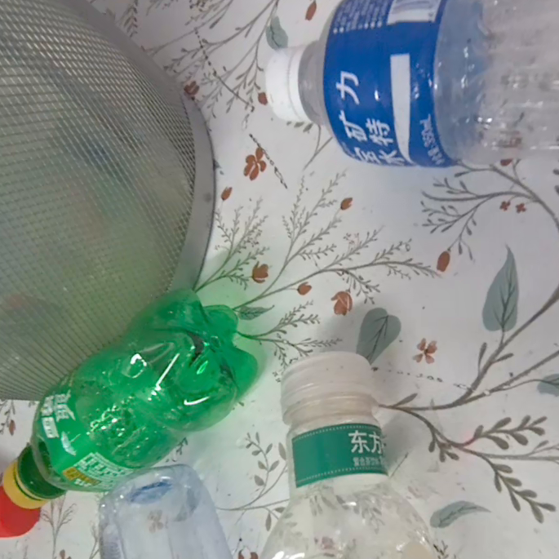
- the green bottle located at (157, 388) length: 16.1 cm.
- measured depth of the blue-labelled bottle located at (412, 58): 19.4 cm.
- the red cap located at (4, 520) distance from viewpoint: 34.1 cm.
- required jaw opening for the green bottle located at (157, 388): 5.8 cm.
